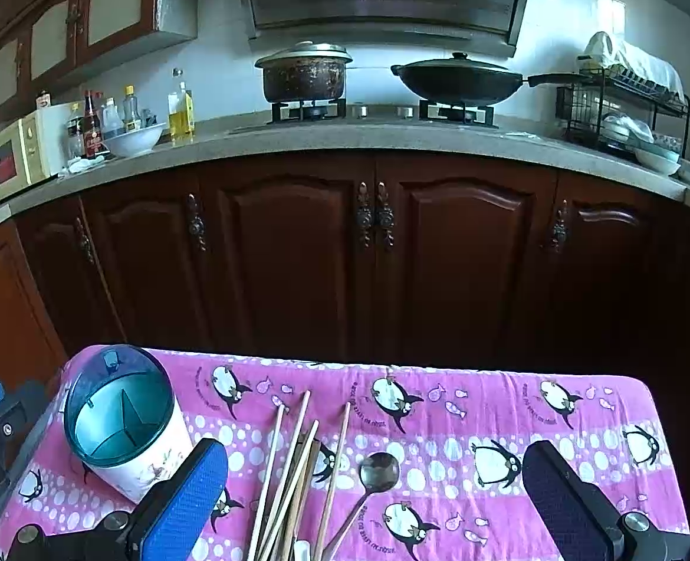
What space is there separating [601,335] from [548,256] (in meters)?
0.326

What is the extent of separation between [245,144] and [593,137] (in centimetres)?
103.3

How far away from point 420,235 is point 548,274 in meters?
0.333

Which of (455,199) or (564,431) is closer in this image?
(564,431)

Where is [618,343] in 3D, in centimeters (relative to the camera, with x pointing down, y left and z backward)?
(15.0, -80.4, -84.3)

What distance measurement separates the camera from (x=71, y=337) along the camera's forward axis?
1072mm

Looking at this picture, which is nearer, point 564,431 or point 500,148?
point 564,431

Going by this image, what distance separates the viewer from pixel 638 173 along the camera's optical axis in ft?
2.030

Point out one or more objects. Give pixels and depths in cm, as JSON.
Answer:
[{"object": "small table", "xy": [630, 396], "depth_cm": 33.3}, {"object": "metal spoon", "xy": [374, 481], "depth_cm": 32.1}]

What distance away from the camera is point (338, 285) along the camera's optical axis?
87.3 cm

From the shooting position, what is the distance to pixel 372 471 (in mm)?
330

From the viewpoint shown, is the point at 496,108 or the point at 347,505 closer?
the point at 347,505

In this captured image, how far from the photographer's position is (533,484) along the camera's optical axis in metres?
0.085

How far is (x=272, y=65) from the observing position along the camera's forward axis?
806 mm

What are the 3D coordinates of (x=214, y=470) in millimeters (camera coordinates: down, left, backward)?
(58, 42, -98)

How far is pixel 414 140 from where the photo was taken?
68.1 cm

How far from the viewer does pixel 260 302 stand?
92.0cm

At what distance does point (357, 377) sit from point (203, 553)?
25.1 centimetres
